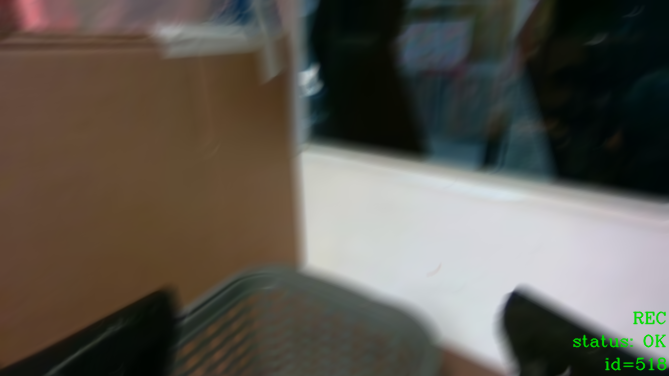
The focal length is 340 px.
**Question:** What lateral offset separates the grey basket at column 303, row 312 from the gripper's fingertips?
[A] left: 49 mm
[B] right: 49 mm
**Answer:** A

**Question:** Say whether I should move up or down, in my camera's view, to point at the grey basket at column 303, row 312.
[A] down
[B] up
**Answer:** A

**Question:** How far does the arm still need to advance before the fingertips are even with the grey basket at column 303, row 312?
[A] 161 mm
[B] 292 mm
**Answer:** B

